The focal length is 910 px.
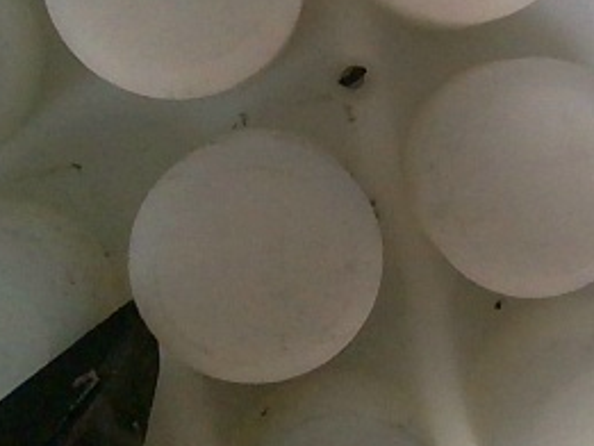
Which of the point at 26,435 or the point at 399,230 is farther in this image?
the point at 399,230

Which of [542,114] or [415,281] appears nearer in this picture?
[542,114]

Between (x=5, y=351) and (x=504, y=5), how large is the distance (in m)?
0.06

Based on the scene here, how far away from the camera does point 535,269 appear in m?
0.09

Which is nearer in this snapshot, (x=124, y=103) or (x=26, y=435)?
(x=26, y=435)

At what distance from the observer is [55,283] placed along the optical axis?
0.10m

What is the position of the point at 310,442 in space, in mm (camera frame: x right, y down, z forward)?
(2, 23, 97)

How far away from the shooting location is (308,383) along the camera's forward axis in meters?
0.11

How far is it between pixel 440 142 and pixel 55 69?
0.05 meters

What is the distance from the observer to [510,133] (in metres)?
0.09

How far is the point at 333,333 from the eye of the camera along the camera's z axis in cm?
9.3

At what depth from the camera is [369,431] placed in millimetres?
97

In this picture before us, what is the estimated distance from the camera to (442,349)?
11.3 centimetres

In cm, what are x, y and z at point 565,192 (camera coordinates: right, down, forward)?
(2.8, -0.3, 9.2)

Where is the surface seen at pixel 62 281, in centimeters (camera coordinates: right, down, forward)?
(-2.4, 0.6, 10.2)

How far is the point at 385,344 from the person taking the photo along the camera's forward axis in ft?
0.37

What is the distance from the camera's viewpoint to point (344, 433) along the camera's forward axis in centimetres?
9.7

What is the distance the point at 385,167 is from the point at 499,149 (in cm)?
2.1
